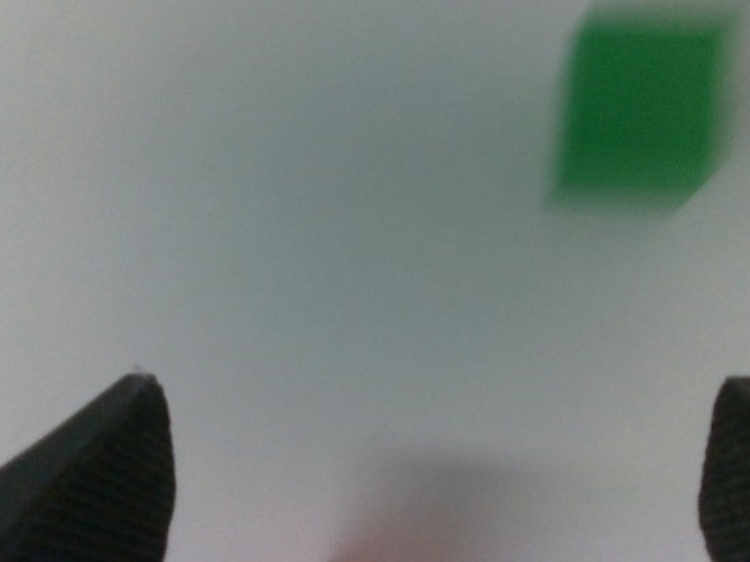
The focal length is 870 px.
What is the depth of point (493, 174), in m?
0.334
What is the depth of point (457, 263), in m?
0.330
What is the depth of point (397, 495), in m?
0.321
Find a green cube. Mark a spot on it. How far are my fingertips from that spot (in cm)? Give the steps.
Where the fingertips would meet: at (437, 445), depth ≈ 11.9 cm
Green cube: at (640, 130), depth ≈ 28.8 cm
Ahead = object depth - fingertip depth = 28.8 - 11.9 = 16.9 cm
Right of the fingertips ≈ 7.6 cm
Down from the fingertips ≈ -5.9 cm
Straight-line distance = √(ahead² + right² + down²) = √(16.9² + 7.6² + (-5.9)²) = 19.4 cm
